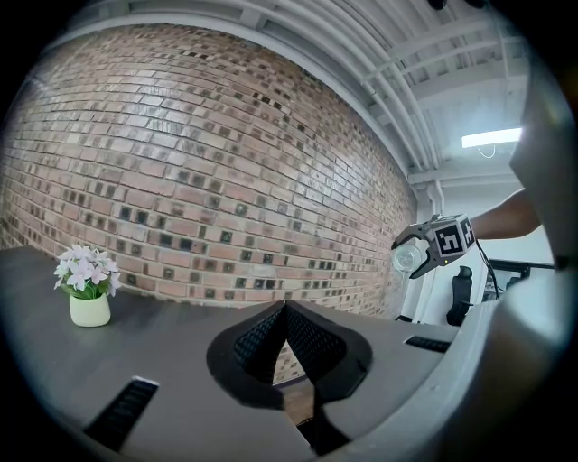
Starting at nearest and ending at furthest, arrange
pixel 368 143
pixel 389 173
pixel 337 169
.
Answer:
1. pixel 337 169
2. pixel 368 143
3. pixel 389 173

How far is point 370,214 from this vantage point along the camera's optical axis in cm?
102.1

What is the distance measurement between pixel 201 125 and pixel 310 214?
2.100 ft

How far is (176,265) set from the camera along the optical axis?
0.408 metres

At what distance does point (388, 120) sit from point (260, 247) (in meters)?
1.912

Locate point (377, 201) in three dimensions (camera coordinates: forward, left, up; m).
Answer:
(1.091, -0.807, 0.258)

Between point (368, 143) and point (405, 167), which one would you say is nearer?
point (368, 143)

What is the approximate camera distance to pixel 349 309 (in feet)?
3.100

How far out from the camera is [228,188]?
1.625ft

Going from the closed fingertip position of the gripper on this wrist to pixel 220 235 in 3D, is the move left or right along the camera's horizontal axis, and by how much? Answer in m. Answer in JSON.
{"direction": "left", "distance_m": 0.266}

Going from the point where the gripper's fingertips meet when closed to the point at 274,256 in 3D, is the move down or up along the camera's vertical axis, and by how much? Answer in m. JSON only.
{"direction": "down", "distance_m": 0.067}

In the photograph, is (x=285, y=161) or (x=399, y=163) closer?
(x=285, y=161)

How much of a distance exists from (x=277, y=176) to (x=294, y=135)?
0.879 feet

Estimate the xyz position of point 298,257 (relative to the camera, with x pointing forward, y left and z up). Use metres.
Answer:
(0.671, -0.050, -0.138)

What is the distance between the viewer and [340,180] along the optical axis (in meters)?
0.816

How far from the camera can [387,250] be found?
4.120 ft

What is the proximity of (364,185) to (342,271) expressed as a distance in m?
0.681

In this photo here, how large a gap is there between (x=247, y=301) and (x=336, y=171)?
874mm

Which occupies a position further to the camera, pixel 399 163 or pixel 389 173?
pixel 399 163

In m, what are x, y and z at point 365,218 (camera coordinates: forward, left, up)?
(0.978, -0.597, 0.088)

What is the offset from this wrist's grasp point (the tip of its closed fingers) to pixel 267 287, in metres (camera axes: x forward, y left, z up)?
(0.483, 0.103, -0.210)

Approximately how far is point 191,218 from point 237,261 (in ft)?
0.786

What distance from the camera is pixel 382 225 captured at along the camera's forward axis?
45.33 inches

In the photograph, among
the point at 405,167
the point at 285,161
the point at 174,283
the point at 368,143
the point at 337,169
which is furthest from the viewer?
the point at 405,167

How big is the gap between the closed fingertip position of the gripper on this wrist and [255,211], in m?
0.485

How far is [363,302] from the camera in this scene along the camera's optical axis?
1.053 m

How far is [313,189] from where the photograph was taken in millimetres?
706
